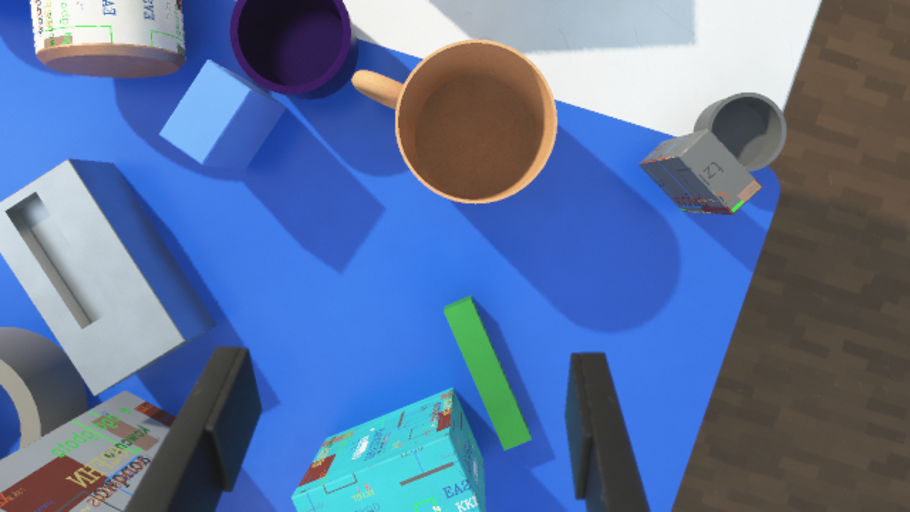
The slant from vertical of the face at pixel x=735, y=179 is 90 deg.
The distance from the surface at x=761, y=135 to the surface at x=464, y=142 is 17.5cm.
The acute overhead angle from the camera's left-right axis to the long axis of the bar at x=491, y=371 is 67 deg.
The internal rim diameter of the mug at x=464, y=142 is 7.5cm.
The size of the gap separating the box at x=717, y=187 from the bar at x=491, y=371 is 12.8cm.
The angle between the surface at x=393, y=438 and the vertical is 0 deg.
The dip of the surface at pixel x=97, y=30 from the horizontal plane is 16 deg.
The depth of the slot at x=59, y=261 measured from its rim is 1.0cm.
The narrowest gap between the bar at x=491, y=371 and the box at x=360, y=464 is 1.5cm.
